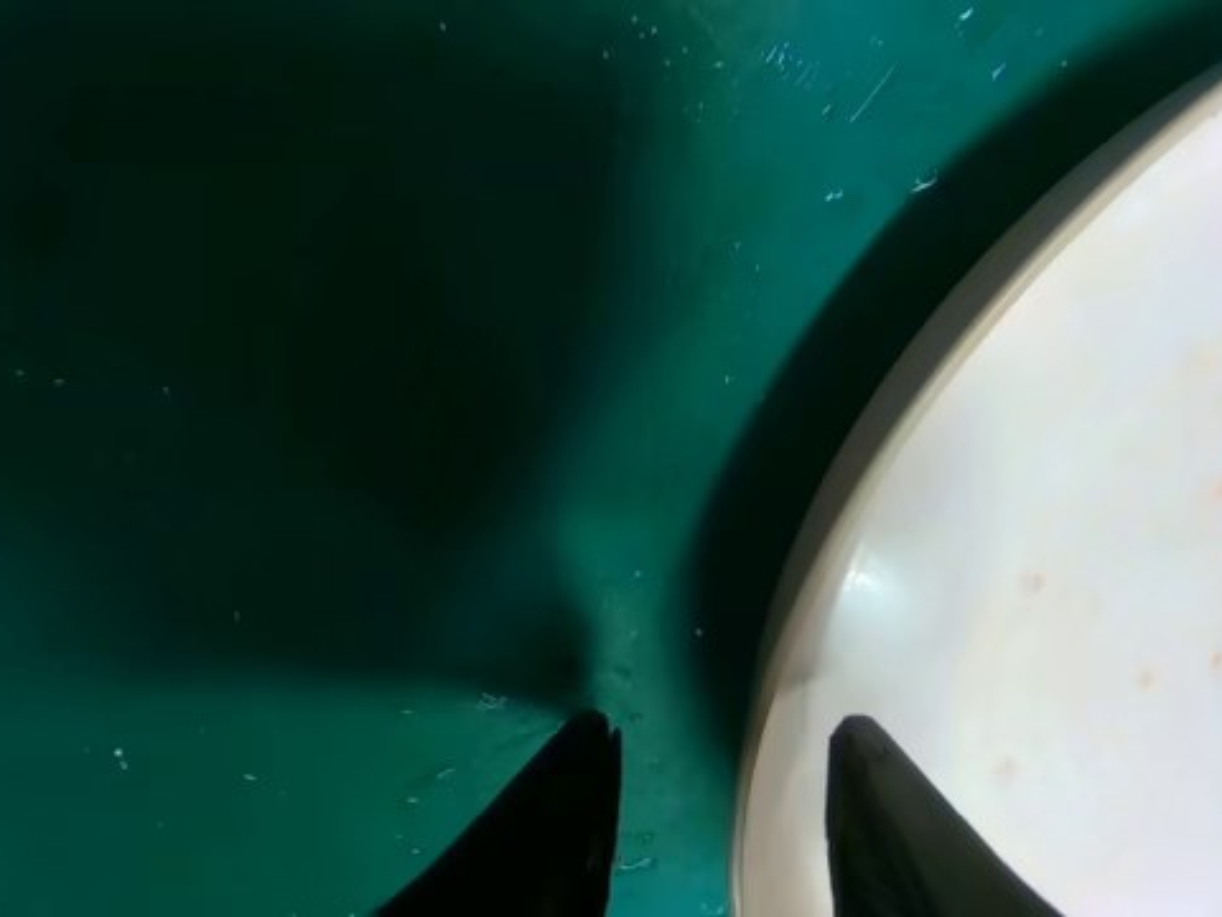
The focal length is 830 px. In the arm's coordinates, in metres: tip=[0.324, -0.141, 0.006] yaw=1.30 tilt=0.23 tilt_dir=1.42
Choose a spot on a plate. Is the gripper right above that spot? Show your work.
Plate: at (1179, 513)
Going straight down, the gripper lands at: (698, 690)
Error right in the picture ≈ 0.065 m
Error up in the picture ≈ 0.019 m
Picture right, in the arm's axes = (cos(yaw), sin(yaw)) = (cos(1.30), sin(1.30)) = (0.267, 0.964)
Picture up, in the arm's axes = (-sin(yaw), cos(yaw)) = (-0.964, 0.267)
Move = error right × picture right + error up × picture up = 0.065 × (0.267, 0.964) + 0.019 × (-0.964, 0.267) = (-0.001, 0.068) m
Goal = tip + move = (0.324, -0.141) + (-0.001, 0.068) = (0.323, -0.073) m
Distance to move = √((-0.001)² + 0.068²) = 0.068 m
Lined up (within 0.02 m)? 0.068 ≥ 0.02, so no
